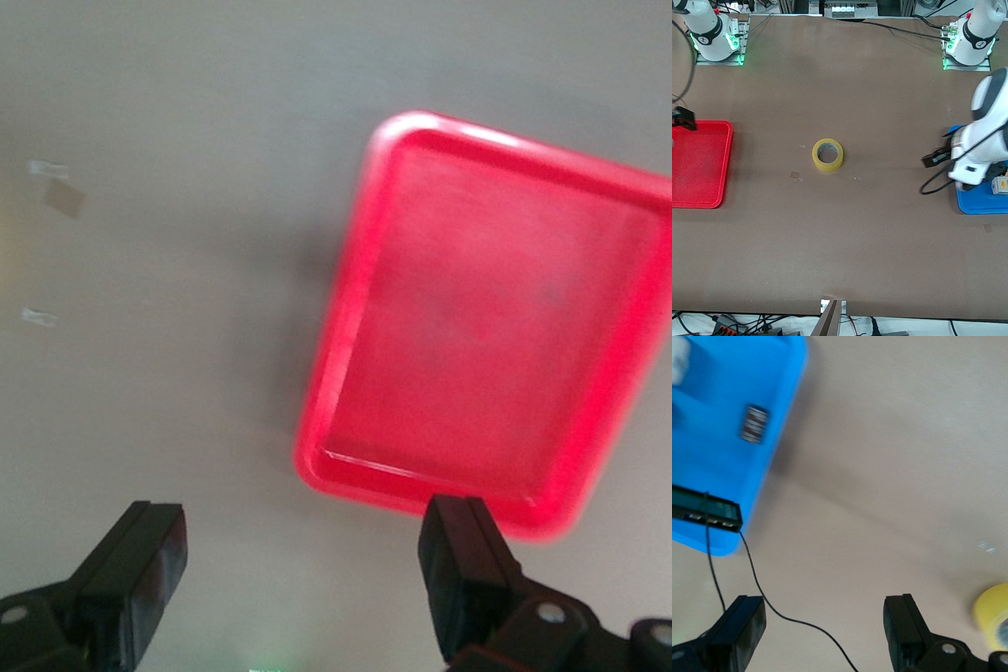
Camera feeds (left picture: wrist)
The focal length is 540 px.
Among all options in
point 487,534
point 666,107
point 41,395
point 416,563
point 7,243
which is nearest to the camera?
point 487,534

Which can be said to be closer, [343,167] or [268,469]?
[343,167]

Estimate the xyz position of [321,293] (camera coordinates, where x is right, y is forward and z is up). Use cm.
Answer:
(-1.3, 46.5, 3.7)

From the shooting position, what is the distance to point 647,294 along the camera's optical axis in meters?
0.44

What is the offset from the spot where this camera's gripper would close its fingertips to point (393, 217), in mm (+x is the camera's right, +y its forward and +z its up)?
(56, 277, 157)

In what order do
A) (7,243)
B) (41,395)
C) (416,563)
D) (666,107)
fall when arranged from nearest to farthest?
(666,107)
(7,243)
(41,395)
(416,563)

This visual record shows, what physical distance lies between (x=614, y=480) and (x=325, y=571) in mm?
297

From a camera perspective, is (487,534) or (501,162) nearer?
(487,534)

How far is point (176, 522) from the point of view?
14.9 cm

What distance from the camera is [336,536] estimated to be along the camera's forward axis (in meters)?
0.54

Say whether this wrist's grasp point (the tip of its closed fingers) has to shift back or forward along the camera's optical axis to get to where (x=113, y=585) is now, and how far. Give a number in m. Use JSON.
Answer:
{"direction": "back", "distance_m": 0.040}

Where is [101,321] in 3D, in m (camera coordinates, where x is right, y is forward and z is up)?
(-0.210, 0.485, 0.013)

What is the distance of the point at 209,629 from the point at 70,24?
0.59 m

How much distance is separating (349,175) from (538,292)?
0.18 metres

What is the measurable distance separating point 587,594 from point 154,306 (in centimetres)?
51.2

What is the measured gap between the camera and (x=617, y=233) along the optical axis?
43.4 centimetres

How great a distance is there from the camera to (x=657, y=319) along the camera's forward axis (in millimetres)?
428

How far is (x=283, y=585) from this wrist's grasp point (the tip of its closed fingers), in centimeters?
45.0

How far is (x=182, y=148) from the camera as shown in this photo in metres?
0.43

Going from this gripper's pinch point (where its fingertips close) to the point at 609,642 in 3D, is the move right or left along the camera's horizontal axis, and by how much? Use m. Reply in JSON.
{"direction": "right", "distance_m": 0.061}

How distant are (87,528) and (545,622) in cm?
56.2

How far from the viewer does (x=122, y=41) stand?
1.356 feet

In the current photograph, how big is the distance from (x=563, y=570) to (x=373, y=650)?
0.726 ft

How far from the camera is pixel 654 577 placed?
0.53 m

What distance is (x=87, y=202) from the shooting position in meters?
0.45

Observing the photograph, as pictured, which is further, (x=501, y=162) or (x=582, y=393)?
(x=582, y=393)

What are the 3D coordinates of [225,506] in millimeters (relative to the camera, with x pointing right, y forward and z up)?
(-109, 537, -169)
